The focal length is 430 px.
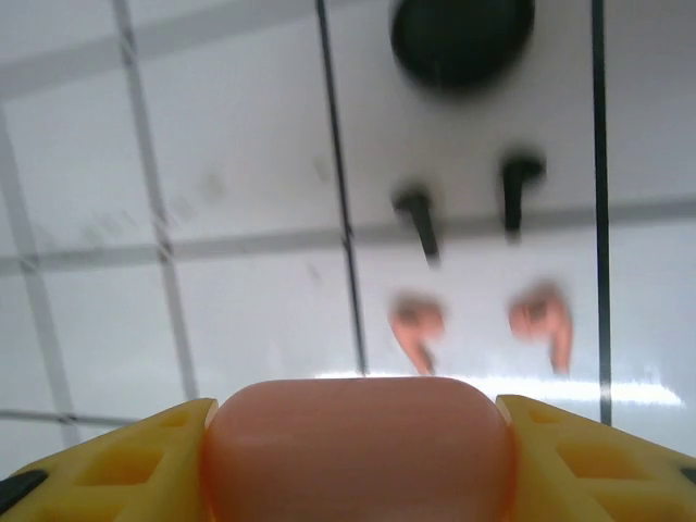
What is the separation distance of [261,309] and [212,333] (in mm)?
33

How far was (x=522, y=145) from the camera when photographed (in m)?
0.16

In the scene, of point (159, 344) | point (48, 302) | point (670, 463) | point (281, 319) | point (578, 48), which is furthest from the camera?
point (48, 302)

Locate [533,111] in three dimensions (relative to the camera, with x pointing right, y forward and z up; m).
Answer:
(0.069, 0.158, 0.057)

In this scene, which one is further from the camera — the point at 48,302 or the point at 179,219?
the point at 48,302

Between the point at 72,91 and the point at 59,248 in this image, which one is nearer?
the point at 72,91

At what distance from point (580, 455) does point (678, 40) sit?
0.15 m

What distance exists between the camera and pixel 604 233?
0.16 meters

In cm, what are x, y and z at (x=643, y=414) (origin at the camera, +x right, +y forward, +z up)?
(11.5, 16.6, -5.8)

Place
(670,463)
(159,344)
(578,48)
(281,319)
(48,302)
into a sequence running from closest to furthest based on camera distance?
(670,463), (578,48), (281,319), (159,344), (48,302)

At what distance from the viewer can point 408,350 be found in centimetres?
18.8

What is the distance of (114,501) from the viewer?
5.7cm

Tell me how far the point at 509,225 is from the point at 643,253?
0.159 feet

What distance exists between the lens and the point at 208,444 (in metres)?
0.08

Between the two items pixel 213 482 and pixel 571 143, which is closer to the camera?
pixel 213 482

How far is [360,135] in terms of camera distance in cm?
17.9

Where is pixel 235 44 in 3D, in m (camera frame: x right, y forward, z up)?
(-0.049, 0.188, 0.097)

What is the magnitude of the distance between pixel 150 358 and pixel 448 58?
8.24 inches

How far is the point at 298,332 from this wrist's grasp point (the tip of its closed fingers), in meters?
0.12

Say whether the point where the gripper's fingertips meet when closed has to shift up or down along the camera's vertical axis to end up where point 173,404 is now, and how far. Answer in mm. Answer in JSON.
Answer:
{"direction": "down", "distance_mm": 43}

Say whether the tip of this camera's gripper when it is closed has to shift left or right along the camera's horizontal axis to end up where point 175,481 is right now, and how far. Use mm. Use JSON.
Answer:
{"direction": "left", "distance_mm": 29}

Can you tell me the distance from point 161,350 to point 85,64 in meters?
0.15

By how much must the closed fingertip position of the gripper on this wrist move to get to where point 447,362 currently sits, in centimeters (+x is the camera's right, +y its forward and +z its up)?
(4.1, 9.3, -0.8)

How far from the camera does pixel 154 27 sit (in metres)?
0.20

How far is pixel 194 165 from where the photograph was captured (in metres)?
0.20

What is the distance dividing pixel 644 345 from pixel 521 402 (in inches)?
4.26

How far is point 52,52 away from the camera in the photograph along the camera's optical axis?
8.57 inches
